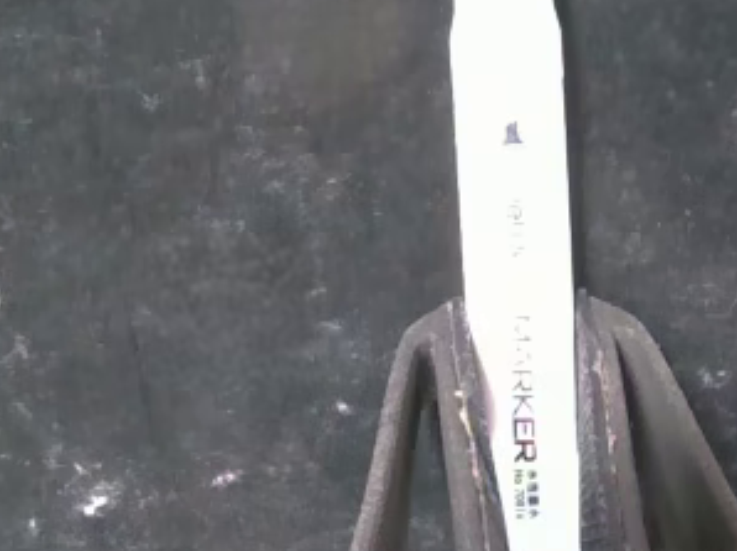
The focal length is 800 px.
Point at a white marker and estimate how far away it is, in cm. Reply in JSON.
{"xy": [508, 211], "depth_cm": 11.5}
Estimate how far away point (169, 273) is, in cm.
12.4
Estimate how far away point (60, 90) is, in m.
0.121
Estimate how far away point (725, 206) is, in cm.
12.3
